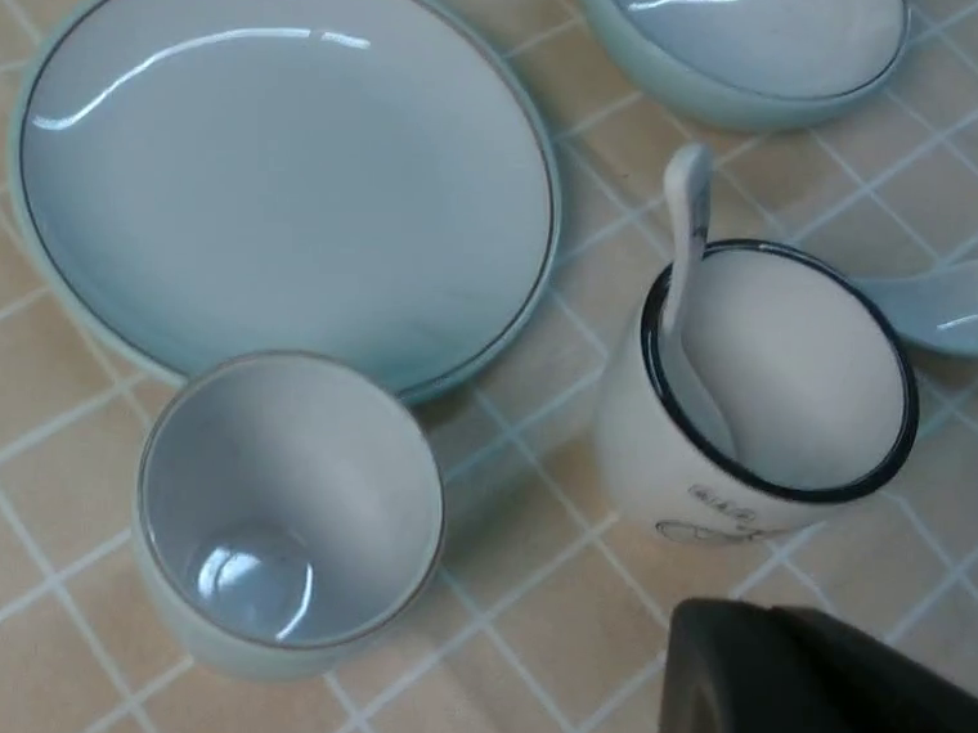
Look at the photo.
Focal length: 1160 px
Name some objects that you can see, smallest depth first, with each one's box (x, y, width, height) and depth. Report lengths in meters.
white ceramic spoon: [658, 143, 78, 314], 0.273 m
white cup: [133, 352, 314, 328], 0.325 m
white cup: [592, 239, 327, 305], 0.335 m

